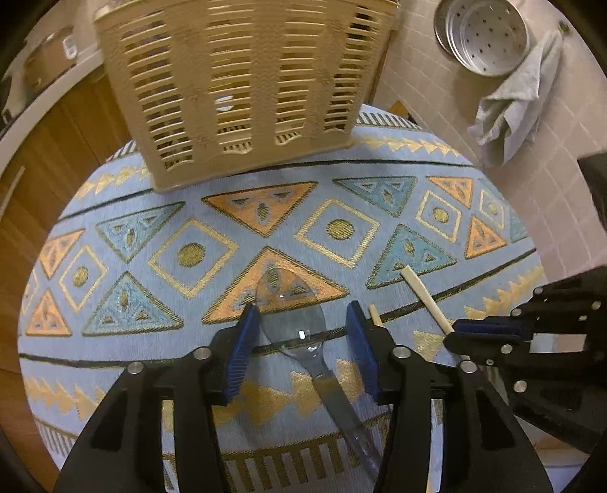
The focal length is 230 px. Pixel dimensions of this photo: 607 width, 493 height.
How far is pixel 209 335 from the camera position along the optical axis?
121 millimetres

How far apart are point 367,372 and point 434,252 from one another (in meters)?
0.125

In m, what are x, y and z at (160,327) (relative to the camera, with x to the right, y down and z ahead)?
(-0.087, 0.046, 0.118)

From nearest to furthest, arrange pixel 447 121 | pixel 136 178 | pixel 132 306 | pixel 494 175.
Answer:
pixel 132 306 < pixel 136 178 < pixel 494 175 < pixel 447 121

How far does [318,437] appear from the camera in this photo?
0.334 ft

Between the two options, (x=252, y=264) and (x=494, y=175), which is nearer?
(x=252, y=264)

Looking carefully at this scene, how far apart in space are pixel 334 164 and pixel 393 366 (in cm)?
16.8

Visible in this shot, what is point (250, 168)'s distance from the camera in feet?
0.579

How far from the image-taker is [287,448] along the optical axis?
0.097m

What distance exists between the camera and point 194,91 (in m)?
0.102

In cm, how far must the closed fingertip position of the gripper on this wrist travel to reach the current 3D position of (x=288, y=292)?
1.6

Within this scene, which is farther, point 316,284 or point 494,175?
point 494,175

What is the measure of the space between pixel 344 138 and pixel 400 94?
2.664ft

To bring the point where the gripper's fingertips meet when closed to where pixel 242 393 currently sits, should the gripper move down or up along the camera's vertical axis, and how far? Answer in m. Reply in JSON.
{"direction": "down", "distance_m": 0.044}

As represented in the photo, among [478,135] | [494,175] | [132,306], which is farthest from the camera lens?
[494,175]

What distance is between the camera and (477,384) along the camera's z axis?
0.174ft

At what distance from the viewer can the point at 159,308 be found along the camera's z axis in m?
0.123

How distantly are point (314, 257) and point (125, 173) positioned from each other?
0.193 metres

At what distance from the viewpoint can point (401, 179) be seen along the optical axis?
0.197 meters

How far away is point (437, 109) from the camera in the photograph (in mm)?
553

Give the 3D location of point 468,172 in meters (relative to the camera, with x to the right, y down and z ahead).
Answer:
(0.208, -0.100, 0.228)

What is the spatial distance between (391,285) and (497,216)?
0.624 feet

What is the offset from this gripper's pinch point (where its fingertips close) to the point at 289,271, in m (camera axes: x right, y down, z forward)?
(-0.008, -0.022, 0.014)

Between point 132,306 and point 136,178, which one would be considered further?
point 136,178

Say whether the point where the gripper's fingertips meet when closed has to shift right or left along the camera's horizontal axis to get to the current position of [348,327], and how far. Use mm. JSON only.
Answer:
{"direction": "right", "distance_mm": 25}

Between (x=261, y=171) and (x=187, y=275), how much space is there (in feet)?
0.326

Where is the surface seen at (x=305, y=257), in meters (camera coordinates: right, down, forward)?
(0.002, 0.004, 0.151)
